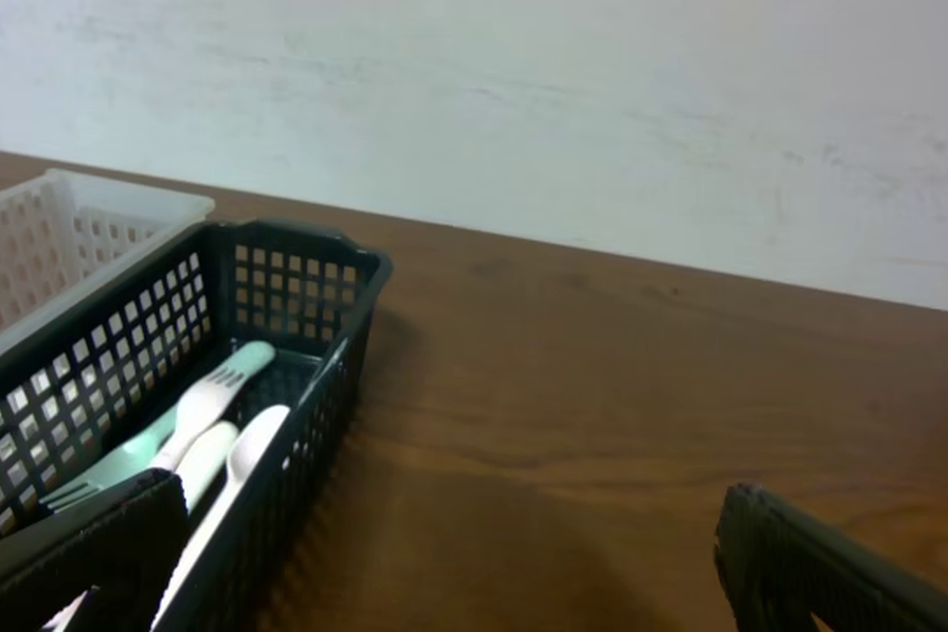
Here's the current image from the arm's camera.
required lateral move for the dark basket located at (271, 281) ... left
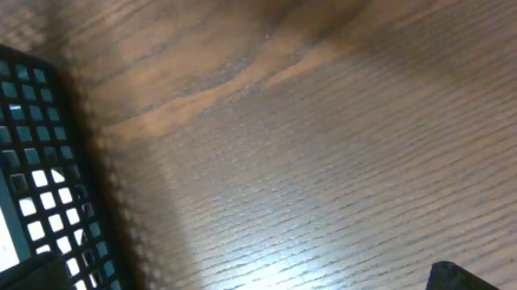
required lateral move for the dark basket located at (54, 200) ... left
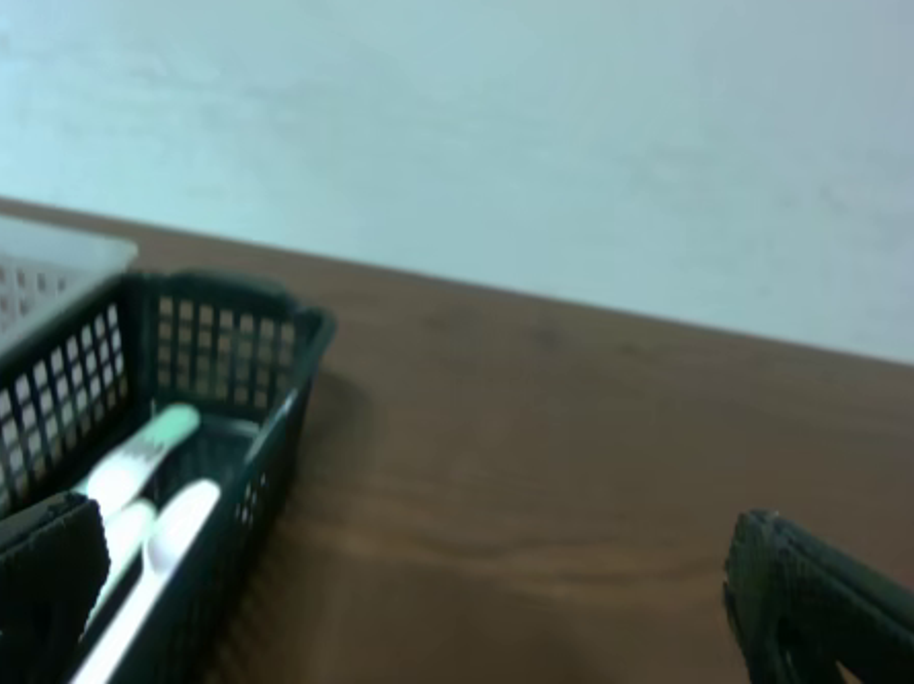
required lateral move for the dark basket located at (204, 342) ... left
